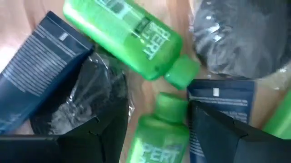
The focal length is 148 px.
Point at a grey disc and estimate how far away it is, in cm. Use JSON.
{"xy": [240, 41], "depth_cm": 10.0}
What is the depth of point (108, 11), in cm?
9.2
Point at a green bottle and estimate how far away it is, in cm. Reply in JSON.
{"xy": [158, 135], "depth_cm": 9.4}
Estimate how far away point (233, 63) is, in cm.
10.1
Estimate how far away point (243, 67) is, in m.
0.101
